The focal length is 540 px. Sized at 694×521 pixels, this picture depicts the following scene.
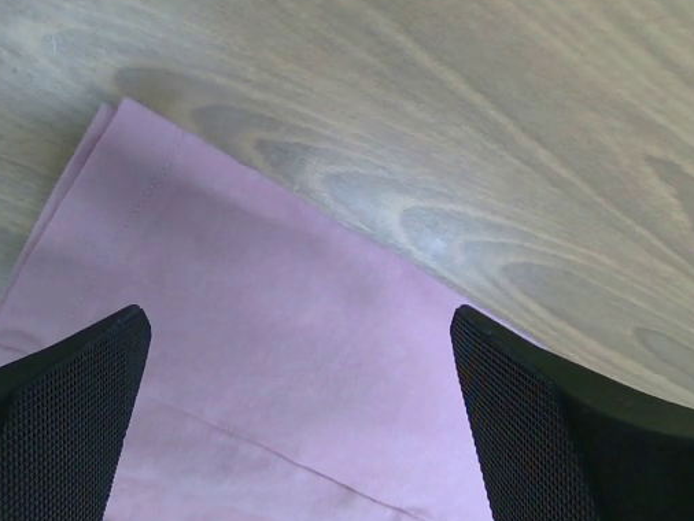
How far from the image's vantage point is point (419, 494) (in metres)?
0.248

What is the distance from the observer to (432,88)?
0.203 m

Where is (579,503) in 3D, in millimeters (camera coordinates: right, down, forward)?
(34, 35, 80)

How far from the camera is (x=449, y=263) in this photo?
22.5 cm

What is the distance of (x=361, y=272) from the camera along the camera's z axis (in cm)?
21.0

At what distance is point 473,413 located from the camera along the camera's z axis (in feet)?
0.434

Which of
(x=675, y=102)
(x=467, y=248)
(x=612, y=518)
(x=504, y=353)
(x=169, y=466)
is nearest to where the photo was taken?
(x=612, y=518)

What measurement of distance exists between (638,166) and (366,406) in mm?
166

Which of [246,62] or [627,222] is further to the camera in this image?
[627,222]

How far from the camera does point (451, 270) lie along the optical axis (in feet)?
0.742

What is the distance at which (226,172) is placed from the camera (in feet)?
0.593

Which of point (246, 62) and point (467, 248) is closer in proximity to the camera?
point (246, 62)

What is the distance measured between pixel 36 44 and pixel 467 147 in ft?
0.505

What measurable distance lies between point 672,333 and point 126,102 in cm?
28.4

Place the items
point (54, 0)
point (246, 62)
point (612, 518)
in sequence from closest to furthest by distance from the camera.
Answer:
point (612, 518), point (54, 0), point (246, 62)

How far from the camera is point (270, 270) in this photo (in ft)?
0.641

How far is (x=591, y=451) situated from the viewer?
0.247 feet

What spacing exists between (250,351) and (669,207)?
21.3 centimetres

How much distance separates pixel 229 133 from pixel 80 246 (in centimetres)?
6.1

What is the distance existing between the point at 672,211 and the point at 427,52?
15.6cm

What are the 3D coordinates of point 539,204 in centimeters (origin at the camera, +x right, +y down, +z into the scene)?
(8.3, -2.4, 23.5)

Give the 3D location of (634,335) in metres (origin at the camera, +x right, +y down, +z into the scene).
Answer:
(0.145, 0.038, 0.278)
